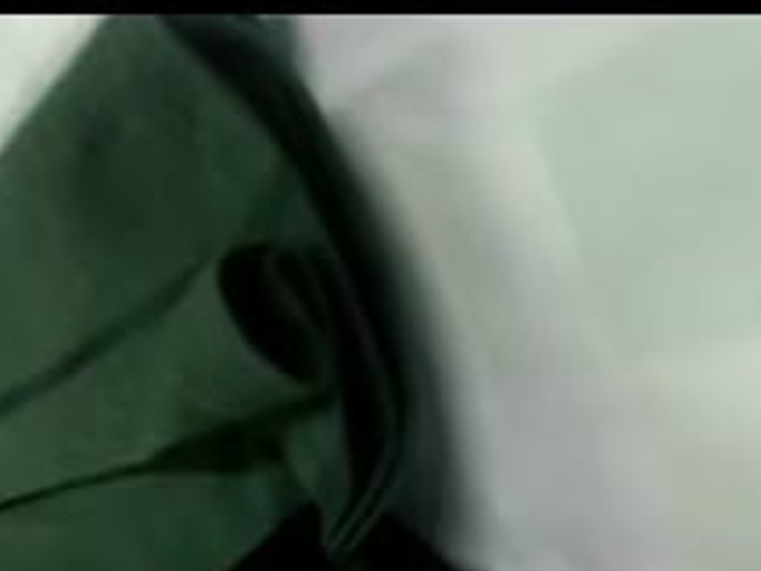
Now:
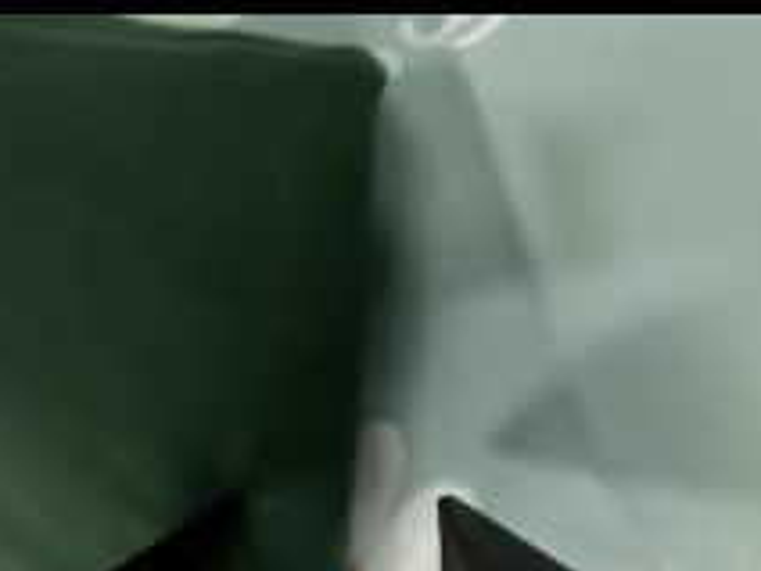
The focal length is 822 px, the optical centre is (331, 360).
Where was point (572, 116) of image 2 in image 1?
out of view
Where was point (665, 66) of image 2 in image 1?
out of view
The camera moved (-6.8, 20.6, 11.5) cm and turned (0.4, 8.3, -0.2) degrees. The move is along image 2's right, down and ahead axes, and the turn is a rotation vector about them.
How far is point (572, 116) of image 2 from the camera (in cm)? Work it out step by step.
Same point in image 1: out of view, so can't triangulate
Estimated depth ≈ 13.9 cm
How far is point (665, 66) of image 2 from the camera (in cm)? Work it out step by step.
Same point in image 1: out of view, so can't triangulate
Estimated depth ≈ 12.8 cm
